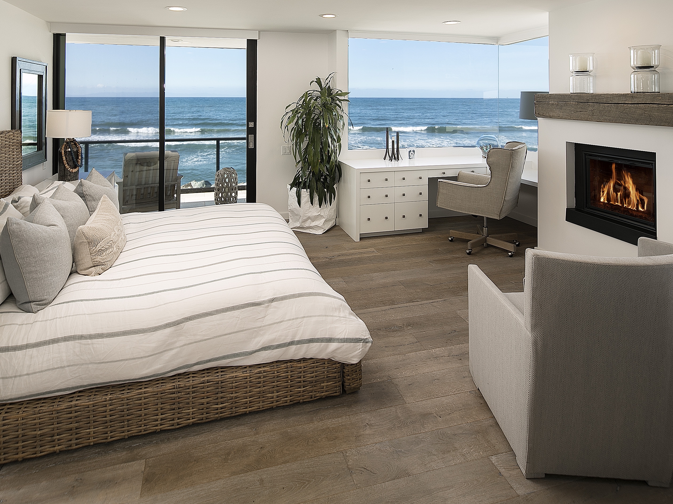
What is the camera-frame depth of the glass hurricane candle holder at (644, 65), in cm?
348.2
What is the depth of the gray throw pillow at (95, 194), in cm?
347.9
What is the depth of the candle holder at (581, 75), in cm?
410.5
